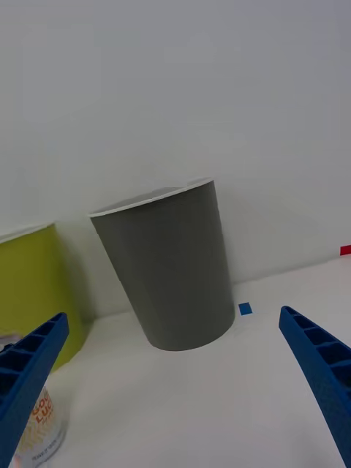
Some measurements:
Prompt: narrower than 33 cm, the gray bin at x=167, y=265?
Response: Yes.

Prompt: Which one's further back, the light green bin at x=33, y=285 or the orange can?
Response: The light green bin.

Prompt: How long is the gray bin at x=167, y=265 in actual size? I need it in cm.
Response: 28.7 cm.

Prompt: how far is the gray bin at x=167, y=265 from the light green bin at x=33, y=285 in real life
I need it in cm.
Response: 22.0 cm.

